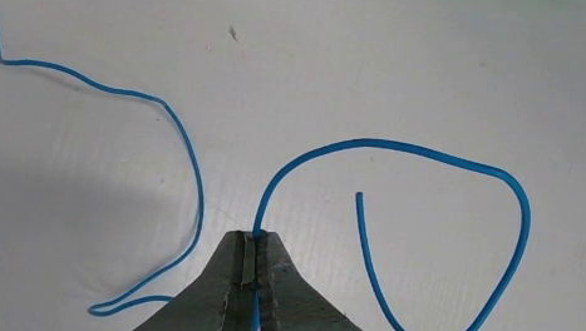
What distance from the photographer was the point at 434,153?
0.29m

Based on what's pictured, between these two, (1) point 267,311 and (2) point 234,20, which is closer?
(1) point 267,311

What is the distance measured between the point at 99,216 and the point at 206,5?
107 millimetres

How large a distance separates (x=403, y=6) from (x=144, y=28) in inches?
5.21

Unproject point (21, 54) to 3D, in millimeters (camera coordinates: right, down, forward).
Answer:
(-115, -47, 222)

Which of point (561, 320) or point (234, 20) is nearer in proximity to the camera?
point (234, 20)

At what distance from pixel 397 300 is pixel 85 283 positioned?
0.15m

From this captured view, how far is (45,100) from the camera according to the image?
224mm

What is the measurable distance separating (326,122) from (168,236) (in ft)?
0.31

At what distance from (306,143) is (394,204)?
2.19 inches

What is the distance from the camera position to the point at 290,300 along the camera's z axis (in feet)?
0.30

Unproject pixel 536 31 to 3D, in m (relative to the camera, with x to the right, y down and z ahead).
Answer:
(0.135, -0.075, 0.313)

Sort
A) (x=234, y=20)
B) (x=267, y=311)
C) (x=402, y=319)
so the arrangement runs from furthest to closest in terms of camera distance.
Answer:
1. (x=402, y=319)
2. (x=234, y=20)
3. (x=267, y=311)

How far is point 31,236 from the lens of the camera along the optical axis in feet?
0.72

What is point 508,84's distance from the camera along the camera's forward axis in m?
0.30

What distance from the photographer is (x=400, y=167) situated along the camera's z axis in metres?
0.28

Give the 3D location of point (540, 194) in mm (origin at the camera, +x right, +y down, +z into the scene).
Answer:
(135, 17, 307)

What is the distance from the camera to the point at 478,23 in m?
0.30

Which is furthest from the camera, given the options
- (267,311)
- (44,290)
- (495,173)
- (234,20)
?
(495,173)

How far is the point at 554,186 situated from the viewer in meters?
0.31

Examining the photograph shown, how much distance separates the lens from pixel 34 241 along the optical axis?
0.22m

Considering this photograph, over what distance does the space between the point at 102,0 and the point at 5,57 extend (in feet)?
0.16

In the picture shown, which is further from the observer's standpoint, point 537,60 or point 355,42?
point 537,60
